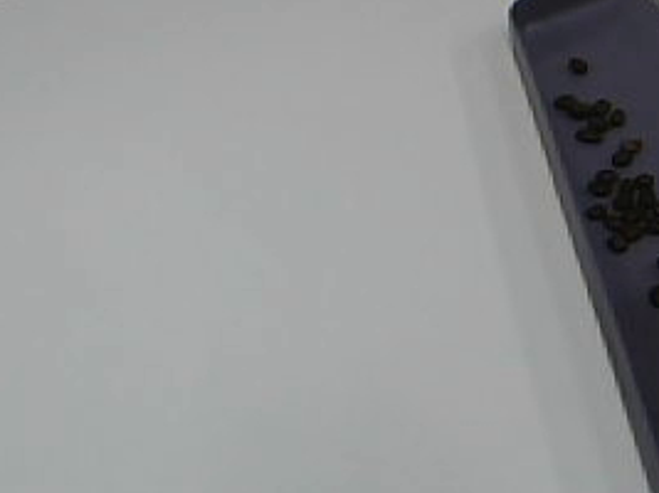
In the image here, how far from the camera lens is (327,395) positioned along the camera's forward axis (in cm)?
46.0

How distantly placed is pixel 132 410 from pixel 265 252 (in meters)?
0.094

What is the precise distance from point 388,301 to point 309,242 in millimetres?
50

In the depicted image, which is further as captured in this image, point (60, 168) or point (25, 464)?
point (60, 168)

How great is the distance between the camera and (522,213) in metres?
0.519

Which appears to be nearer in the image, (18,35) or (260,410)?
(260,410)

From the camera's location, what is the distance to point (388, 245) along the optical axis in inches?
20.24

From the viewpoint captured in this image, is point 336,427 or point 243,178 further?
point 243,178

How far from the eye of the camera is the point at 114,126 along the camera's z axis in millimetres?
591

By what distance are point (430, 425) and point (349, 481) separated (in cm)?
3.8

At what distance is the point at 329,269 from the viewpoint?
0.507 metres

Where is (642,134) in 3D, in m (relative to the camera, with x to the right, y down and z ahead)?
(0.140, -0.050, 0.547)

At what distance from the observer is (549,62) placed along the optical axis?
593 mm

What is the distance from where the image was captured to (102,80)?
24.38 inches

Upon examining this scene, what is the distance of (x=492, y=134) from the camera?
1.828ft

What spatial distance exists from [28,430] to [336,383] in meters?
0.119

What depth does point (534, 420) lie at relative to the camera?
0.440m

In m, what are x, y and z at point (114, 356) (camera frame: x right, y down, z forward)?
(-0.086, 0.044, 0.487)

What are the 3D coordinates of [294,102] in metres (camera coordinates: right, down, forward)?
(-0.017, -0.070, 0.590)
